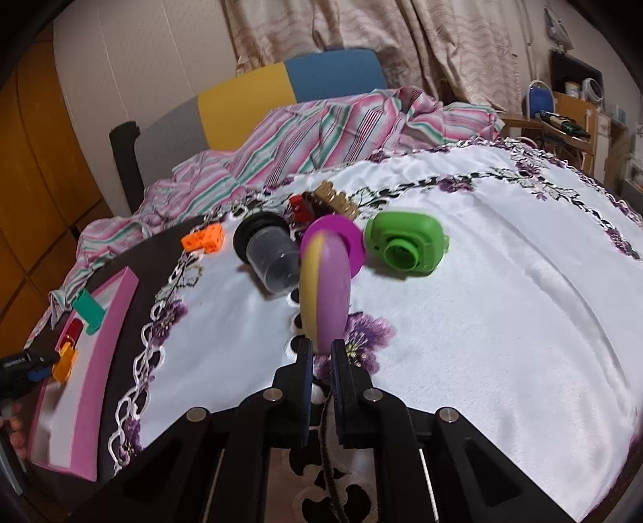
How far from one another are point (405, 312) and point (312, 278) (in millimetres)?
74

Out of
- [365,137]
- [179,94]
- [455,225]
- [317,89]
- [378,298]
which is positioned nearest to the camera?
[378,298]

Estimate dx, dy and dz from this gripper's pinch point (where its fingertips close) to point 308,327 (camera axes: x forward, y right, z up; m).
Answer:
(0.011, -0.008, 0.010)

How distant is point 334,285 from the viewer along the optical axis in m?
0.141

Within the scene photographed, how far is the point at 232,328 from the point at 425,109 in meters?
0.604

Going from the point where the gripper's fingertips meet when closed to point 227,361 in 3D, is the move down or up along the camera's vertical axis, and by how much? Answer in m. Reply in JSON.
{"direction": "down", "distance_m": 0.023}

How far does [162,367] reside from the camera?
0.171 m

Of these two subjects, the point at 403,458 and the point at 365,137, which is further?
the point at 365,137

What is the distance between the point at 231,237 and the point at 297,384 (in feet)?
0.884

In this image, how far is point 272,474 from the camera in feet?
0.332

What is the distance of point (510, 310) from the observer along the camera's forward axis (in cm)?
13.8

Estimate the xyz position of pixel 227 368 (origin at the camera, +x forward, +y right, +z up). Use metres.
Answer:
(0.162, -0.067, -0.063)

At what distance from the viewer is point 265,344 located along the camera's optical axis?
0.566ft

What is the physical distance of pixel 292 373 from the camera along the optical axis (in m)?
0.093

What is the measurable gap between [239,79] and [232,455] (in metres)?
1.109

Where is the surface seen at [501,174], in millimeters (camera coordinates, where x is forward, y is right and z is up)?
(292, 295, 172)

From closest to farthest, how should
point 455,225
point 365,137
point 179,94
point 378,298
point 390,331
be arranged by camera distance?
point 390,331 < point 378,298 < point 455,225 < point 365,137 < point 179,94

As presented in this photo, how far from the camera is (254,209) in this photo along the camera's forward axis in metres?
0.359

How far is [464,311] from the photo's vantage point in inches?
5.97

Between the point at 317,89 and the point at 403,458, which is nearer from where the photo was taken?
the point at 403,458

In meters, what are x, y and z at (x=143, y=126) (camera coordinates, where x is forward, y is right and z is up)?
(0.832, -0.906, 0.790)

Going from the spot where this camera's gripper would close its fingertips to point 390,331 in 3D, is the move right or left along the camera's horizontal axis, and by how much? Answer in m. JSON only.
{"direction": "right", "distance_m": 0.045}

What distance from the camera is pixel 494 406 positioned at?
98 mm

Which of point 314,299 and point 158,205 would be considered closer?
point 314,299

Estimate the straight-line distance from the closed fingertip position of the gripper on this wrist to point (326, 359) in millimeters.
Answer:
26

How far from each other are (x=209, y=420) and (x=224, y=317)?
149mm

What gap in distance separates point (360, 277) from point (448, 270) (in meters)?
0.075
